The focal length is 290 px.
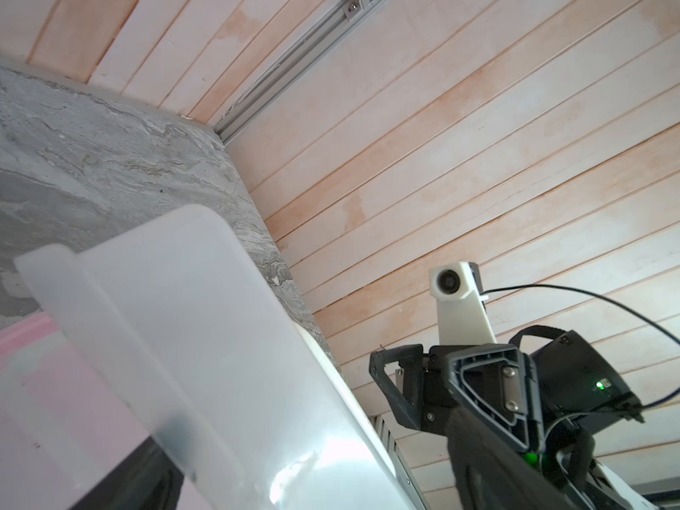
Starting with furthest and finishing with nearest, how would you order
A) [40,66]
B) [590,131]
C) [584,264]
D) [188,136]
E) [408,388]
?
[584,264]
[590,131]
[188,136]
[40,66]
[408,388]

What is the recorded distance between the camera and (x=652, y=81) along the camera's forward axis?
505 mm

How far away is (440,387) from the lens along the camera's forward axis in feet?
0.828

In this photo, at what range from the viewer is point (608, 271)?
561 millimetres

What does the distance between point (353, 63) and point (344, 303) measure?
0.475 m

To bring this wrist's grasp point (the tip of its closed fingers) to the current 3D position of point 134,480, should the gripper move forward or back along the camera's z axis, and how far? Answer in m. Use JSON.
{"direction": "back", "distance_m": 0.030}

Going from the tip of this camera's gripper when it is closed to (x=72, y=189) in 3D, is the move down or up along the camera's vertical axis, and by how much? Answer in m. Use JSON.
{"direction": "up", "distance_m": 0.117}

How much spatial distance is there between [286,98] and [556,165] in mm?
536

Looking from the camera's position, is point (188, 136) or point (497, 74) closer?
point (188, 136)

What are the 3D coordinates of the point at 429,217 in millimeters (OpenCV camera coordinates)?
(183, -70, 610)

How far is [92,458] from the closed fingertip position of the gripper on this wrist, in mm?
227

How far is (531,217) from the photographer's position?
22.54 inches

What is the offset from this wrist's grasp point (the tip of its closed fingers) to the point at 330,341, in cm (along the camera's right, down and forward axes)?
(-1.8, 14.8, 60.7)

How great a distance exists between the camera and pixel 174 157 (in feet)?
1.441

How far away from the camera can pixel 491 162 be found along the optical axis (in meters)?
0.570

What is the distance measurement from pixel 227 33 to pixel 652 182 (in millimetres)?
739

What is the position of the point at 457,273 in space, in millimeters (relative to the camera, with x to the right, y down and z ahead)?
(105, 16, 269)

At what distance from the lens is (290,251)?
26.95 inches

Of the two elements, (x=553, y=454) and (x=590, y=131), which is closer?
(x=553, y=454)

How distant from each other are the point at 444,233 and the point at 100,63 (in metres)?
0.622

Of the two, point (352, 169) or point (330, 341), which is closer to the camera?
point (352, 169)

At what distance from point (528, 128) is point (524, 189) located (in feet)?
0.326

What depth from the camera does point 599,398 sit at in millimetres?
252

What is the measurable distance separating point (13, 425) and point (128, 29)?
426 mm

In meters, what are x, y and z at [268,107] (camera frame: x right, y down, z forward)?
(-0.160, -0.303, 0.630)

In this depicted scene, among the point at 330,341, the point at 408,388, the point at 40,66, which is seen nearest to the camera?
the point at 408,388

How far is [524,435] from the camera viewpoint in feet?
0.666
